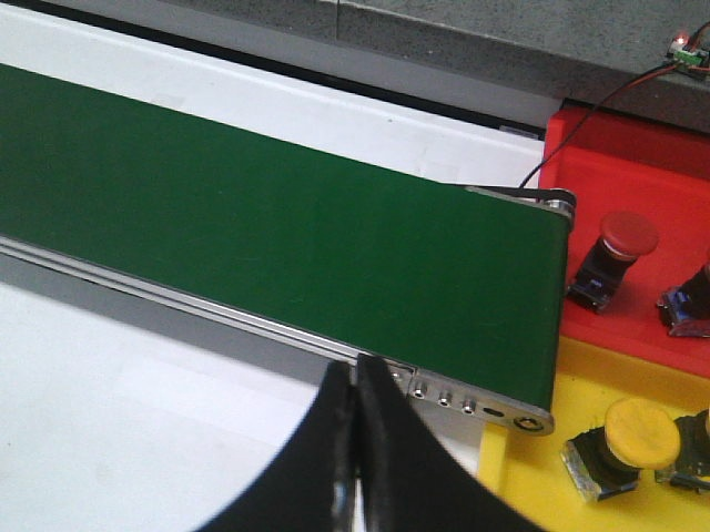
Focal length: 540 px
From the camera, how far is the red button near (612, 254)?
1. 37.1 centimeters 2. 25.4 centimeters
1.
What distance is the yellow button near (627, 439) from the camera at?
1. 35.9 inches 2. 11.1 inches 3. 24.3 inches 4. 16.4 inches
2.
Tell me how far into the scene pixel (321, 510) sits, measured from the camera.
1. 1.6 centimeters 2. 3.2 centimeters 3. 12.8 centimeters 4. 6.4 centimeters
4.
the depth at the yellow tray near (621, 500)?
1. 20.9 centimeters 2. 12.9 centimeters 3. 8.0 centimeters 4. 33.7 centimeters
4.
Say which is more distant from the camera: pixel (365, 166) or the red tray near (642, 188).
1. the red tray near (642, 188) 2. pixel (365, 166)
1.
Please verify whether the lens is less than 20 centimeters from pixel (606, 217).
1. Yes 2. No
2.
